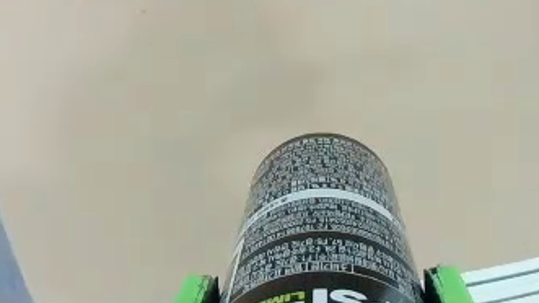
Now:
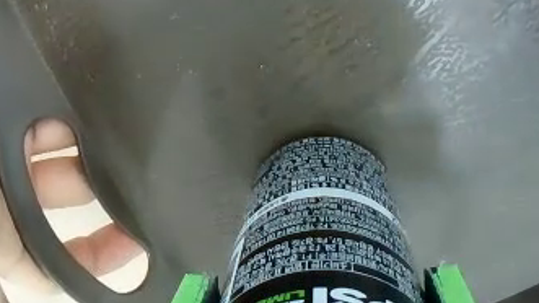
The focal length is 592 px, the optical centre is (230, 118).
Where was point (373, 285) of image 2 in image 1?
on the gripper
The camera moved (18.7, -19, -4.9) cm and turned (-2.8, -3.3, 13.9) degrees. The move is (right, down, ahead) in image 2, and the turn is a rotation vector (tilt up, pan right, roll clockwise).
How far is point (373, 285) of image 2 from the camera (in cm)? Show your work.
Same point in image 1: it moves with the camera, so can't triangulate
Depth by eye ≈ 11.6 cm
